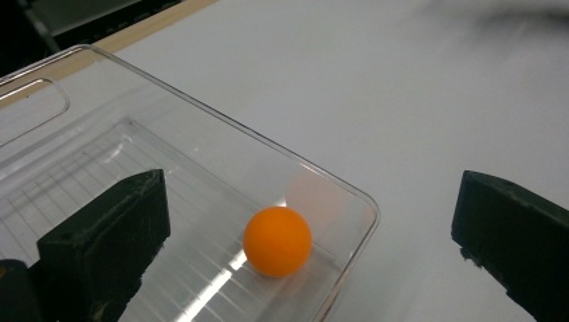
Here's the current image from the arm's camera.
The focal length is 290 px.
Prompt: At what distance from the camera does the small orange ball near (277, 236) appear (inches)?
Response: 6.4in

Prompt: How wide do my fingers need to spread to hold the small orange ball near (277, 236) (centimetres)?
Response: 3.8cm

